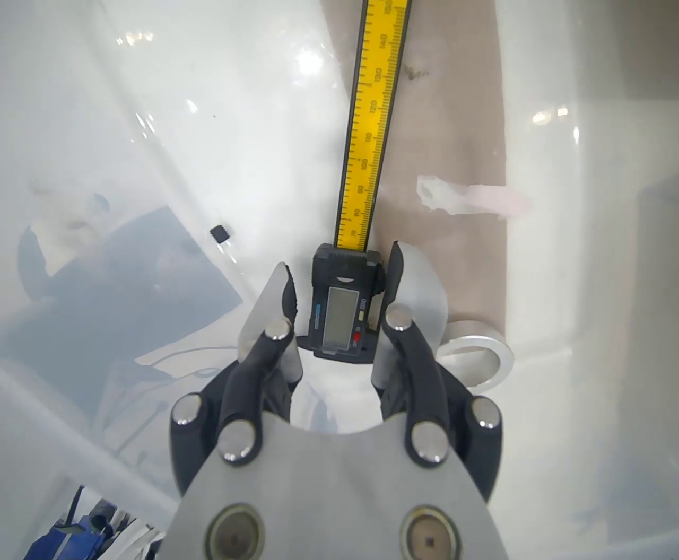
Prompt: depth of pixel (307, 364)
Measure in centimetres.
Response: It's 17.1 cm away.

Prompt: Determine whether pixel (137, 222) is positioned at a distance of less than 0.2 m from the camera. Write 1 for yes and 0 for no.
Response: 1

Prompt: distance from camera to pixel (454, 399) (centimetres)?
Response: The depth is 7.1 cm.

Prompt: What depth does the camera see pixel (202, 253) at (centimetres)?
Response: Close to 13.6 cm.

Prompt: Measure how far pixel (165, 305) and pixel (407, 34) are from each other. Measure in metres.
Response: Roughly 0.184 m in a straight line.

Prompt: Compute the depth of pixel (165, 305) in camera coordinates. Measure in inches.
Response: The depth is 6.1 in.

